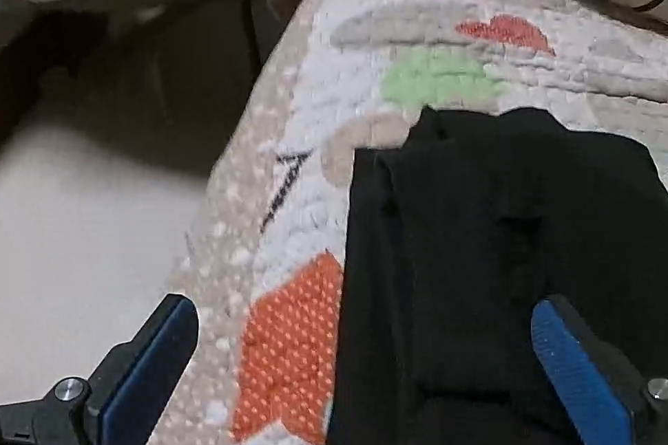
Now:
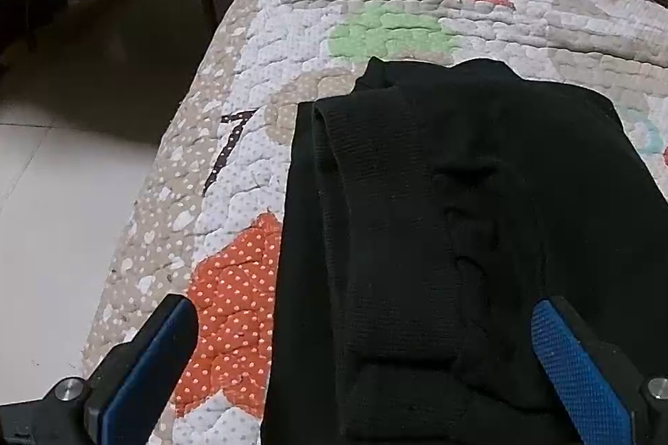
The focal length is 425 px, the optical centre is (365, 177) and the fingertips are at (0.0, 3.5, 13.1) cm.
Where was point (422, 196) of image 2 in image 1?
[480, 244]
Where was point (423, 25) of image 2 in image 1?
[469, 71]
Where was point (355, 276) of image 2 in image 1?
[418, 316]
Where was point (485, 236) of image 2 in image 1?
[538, 281]
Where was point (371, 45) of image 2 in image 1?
[421, 91]
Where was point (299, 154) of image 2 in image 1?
[358, 198]
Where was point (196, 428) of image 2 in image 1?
out of view
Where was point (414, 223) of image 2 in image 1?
[472, 268]
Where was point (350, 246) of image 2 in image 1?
[412, 288]
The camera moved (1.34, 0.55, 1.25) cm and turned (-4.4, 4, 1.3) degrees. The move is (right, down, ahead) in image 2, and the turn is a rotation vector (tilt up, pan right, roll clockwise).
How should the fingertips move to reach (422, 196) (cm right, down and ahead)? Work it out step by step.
Match in image 1: (480, 244)
Lens distortion: too large to triangulate
Depth by eye ≈ 15.1 cm
Right of the camera = (x - centre x) * depth / focal length = (422 - 365) * 15.1 / 425 = 2.0 cm
Down from the camera = (y - centre y) * depth / focal length = (196 - 177) * 15.1 / 425 = 0.7 cm
Offset = (right, down, depth) - fingertips = (2.0, 0.7, 15.1) - (0.0, 3.5, 13.1) = (2.0, -2.8, 2.0) cm
Between the fingers? no
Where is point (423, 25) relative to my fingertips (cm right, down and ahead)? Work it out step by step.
Match in image 1: (469, 71)
Lens distortion: too large to triangulate
Depth by eye ≈ 31.2 cm
Right of the camera ≈ 4.5 cm
Down from the camera ≈ -11.7 cm
Offset = (right, down, depth) - fingertips = (4.5, -11.7, 31.2) - (0.0, 3.5, 13.1) = (4.5, -15.2, 18.1) cm
Between the fingers? no
